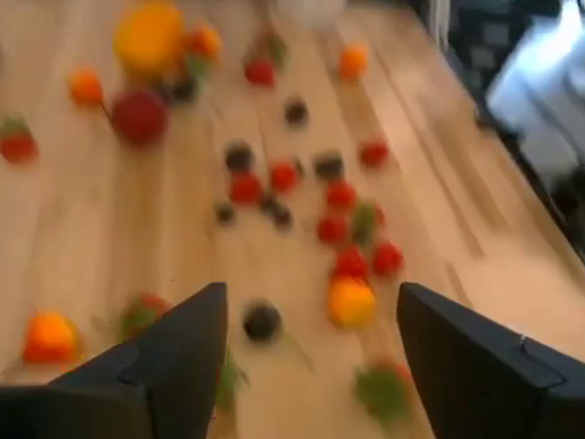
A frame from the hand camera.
**Quick one: depth of the small orange-and-yellow pear-shaped fruit seen at (352, 301)? Answer in a sentence.**
From the lens, the small orange-and-yellow pear-shaped fruit seen at (352, 301) is about 27.5 cm away.

**Check whether the width of the small orange-and-yellow pear-shaped fruit seen at (352, 301) is under 6.7 cm. (Y/N)**
Y.

**For a 5 cm opening, is the dark berry seen at (262, 317) narrow enough? (Y/N)**
Y.

